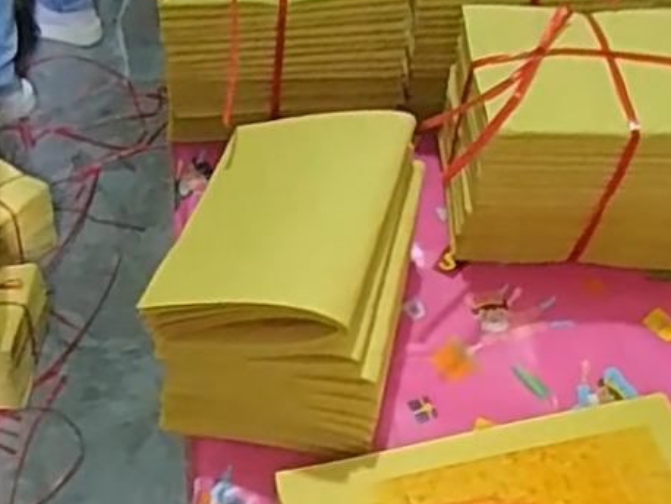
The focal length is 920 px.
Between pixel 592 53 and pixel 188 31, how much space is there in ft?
0.83

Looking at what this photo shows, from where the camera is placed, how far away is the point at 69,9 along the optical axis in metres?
1.81

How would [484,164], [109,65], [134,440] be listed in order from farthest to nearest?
1. [109,65]
2. [134,440]
3. [484,164]

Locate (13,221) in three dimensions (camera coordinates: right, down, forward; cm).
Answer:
(-50.6, -4.8, 145.3)

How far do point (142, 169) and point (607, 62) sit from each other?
1.21 metres

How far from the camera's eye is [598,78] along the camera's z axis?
55.9 centimetres

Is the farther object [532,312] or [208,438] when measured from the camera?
[532,312]

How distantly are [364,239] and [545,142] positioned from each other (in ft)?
0.42

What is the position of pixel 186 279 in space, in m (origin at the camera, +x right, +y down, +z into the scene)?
(-0.076, 0.014, 0.472)

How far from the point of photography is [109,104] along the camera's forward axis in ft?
5.77

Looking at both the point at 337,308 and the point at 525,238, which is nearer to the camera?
the point at 337,308

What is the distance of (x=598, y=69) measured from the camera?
1.829ft

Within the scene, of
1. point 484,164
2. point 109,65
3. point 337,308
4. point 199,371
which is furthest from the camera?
point 109,65

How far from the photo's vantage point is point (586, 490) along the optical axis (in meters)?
0.49

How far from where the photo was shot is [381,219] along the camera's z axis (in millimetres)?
489

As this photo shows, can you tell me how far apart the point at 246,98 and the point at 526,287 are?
0.756 ft

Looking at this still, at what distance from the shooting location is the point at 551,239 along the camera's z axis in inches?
23.49

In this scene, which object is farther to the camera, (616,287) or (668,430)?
(616,287)

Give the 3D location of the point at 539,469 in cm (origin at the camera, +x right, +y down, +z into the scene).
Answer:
(10.9, 11.6, 49.9)

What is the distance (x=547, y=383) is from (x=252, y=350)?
0.19 metres

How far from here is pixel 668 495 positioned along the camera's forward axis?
0.50m

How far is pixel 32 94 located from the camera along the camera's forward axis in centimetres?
169.1

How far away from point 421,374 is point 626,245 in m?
0.16
